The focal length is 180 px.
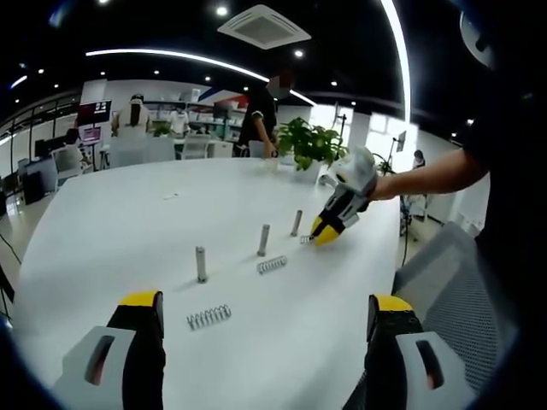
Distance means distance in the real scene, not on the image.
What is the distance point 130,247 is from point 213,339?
0.737 ft

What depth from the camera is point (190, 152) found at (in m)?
2.709

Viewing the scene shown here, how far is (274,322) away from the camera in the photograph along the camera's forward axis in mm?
189

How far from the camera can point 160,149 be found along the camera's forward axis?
3.188ft

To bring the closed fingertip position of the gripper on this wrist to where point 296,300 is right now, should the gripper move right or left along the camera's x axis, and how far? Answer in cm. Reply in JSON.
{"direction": "right", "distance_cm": 3.2}

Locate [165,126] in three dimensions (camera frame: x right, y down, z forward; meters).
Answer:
(-2.086, -1.703, 2.877)

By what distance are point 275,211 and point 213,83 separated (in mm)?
5448

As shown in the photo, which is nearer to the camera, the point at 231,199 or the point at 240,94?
the point at 231,199

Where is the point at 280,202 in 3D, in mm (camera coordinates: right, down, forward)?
(34, -30, 576)

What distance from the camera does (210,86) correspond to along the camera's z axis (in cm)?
420.2

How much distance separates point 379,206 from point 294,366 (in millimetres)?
830

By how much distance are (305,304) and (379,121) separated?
218.40 inches

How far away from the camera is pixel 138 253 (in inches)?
9.57

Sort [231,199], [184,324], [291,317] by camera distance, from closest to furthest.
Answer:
[184,324]
[291,317]
[231,199]

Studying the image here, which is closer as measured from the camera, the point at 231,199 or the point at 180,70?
the point at 231,199

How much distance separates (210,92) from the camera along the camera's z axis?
14.122ft

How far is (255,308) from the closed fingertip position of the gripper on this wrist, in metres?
0.111

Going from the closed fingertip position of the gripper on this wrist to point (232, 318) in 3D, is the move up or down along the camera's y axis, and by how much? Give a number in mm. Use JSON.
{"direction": "down", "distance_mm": 67}

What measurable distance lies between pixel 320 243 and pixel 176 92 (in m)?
5.427

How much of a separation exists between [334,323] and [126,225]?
429 millimetres

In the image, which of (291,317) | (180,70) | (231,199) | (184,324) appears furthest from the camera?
(180,70)

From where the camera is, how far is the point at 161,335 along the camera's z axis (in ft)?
0.215

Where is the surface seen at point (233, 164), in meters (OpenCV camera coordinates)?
(-0.229, -0.301, 1.097)

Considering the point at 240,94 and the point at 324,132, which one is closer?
the point at 324,132

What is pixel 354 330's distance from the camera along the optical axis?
0.586 feet

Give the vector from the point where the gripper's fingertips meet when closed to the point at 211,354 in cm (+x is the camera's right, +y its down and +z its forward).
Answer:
(-6.3, 8.6, 1.9)

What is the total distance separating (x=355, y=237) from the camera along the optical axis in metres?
0.426
